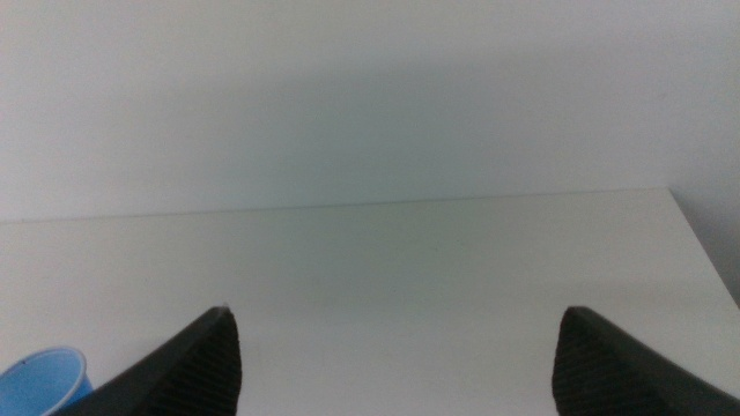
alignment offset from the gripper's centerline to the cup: Left 0.25m / down 0.19m.
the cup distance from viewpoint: 0.40m.
